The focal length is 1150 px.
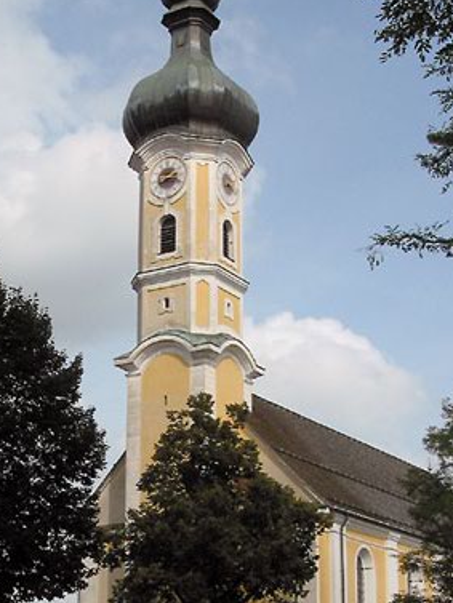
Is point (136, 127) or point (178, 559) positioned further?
point (136, 127)

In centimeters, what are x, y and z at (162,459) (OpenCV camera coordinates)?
(-210, 519, 3753)

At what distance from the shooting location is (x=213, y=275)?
48.7 metres

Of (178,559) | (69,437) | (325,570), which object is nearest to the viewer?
(69,437)

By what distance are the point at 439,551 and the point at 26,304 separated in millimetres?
18686

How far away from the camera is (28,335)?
26.9 metres

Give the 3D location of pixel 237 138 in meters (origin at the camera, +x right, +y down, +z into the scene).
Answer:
(0.49, -7.26, 51.35)

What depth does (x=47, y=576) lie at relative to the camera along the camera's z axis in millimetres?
26616

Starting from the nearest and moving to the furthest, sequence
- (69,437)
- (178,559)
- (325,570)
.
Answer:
1. (69,437)
2. (178,559)
3. (325,570)

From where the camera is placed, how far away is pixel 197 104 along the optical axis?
49868mm

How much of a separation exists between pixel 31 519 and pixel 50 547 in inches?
38.5

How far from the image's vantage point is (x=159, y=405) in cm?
4747

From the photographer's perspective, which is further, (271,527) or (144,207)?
(144,207)

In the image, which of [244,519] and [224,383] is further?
[224,383]

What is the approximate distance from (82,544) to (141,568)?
866 cm

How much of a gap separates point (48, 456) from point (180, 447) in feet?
36.9

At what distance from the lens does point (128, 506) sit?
152 ft

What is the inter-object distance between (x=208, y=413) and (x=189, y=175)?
47.2 feet

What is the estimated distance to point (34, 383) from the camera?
26.7m

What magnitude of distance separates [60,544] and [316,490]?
21.7 metres

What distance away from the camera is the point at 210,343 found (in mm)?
46800

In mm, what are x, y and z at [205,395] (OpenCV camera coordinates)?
(-703, 3187, 38770)

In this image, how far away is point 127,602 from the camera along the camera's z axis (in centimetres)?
3606
